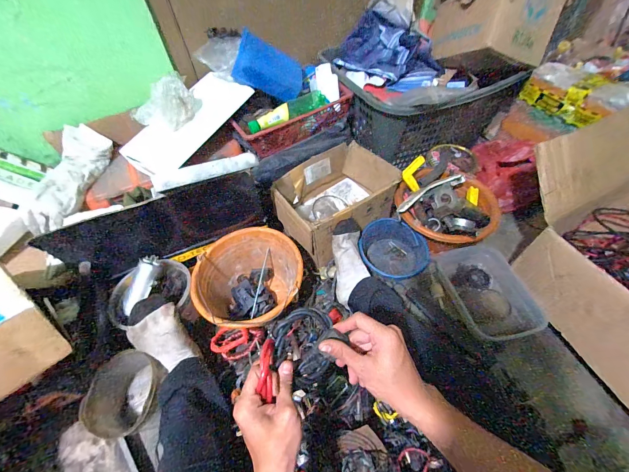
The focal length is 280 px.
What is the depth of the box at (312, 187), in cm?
81.2
